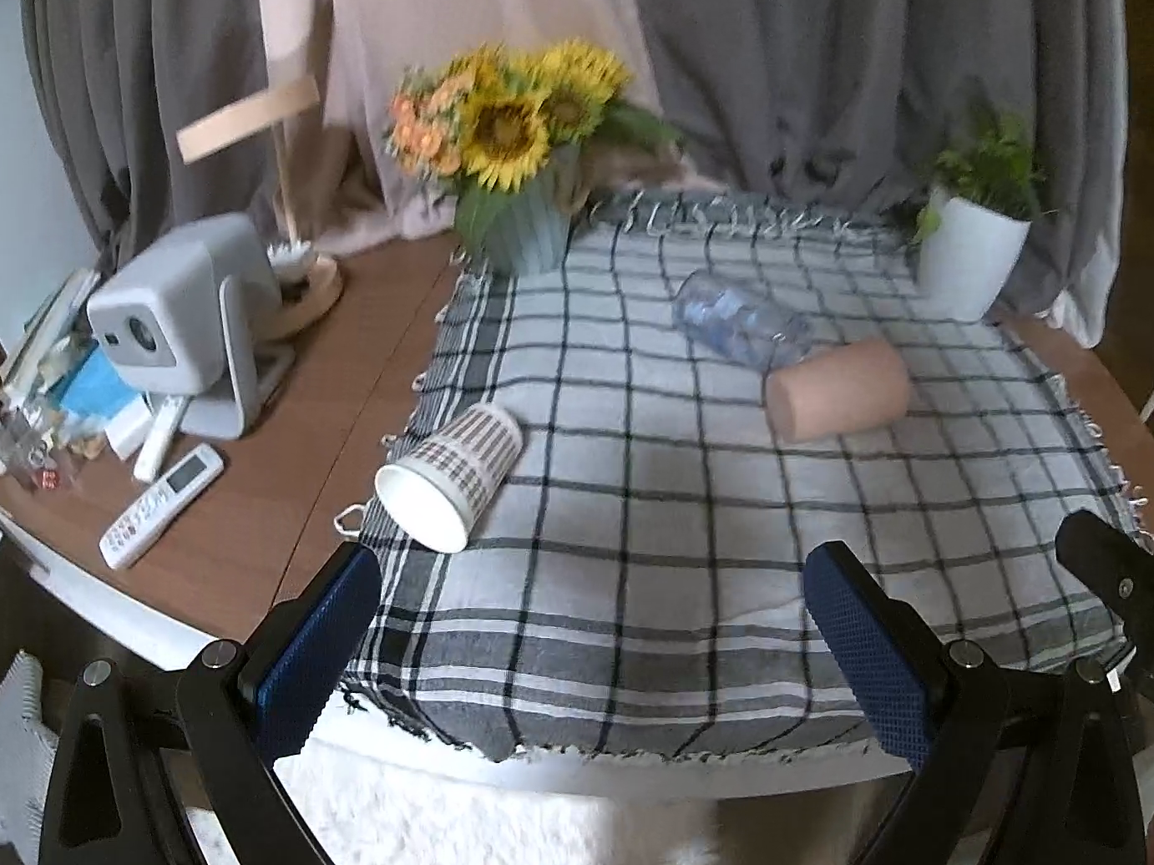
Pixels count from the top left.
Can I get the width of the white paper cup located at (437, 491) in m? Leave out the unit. 0.060
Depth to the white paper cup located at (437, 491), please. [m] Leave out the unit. 0.294
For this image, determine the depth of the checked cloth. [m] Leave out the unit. 0.304
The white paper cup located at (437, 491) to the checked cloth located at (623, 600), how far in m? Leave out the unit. 0.133
